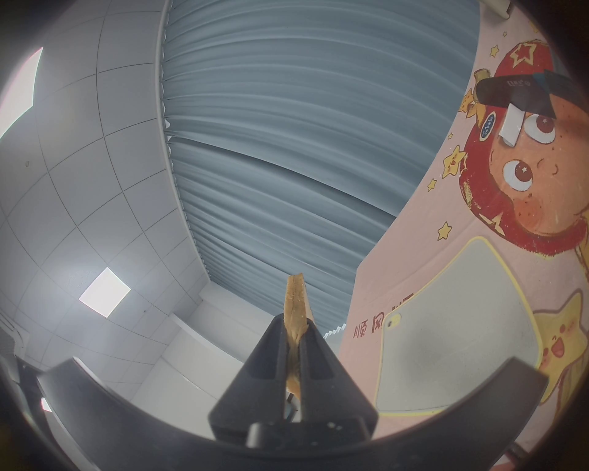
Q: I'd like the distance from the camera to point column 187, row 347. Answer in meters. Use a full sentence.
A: Relative to the camera, point column 187, row 347 sits at a depth of 2.531 meters.
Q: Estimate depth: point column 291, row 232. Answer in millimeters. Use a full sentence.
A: The distance between the lens and point column 291, row 232 is 1421 millimeters.
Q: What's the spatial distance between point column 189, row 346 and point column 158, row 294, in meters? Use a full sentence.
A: Point column 158, row 294 lies at a distance from point column 189, row 346 of about 1.498 meters.
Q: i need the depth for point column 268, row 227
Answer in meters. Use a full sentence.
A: In camera coordinates, point column 268, row 227 has a depth of 1.477 meters.
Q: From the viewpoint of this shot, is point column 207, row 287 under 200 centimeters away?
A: nope
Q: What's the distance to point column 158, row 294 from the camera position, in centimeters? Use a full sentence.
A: In this image, the depth of point column 158, row 294 is roughly 198.7 centimeters.
